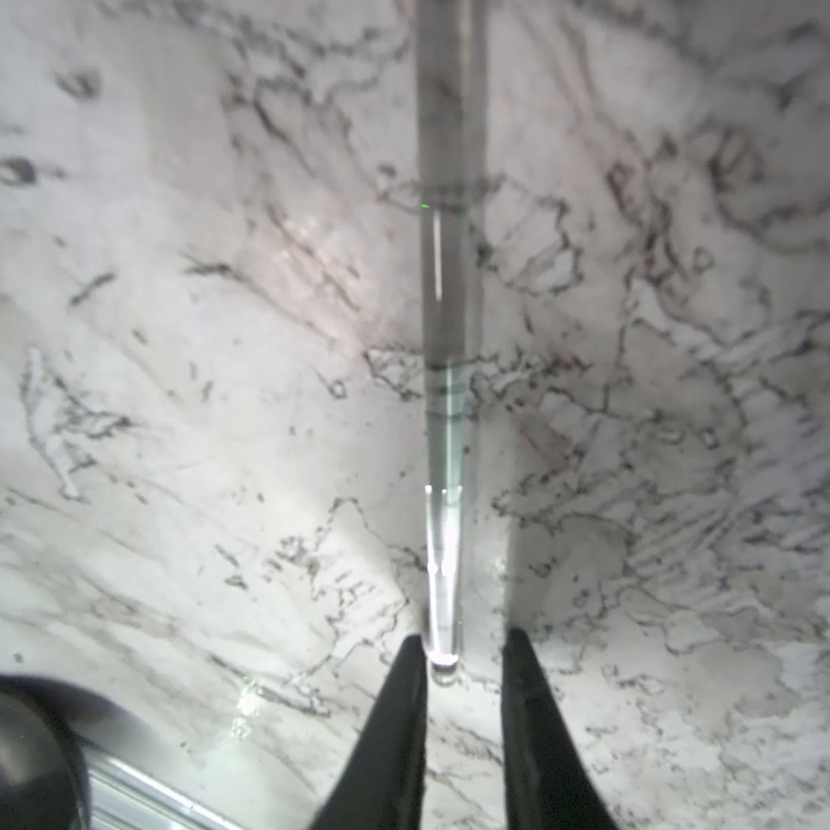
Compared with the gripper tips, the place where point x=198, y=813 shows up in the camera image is lower.
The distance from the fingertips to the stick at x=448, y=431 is 1.9 inches.
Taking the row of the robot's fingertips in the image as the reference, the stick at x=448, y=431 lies above it.
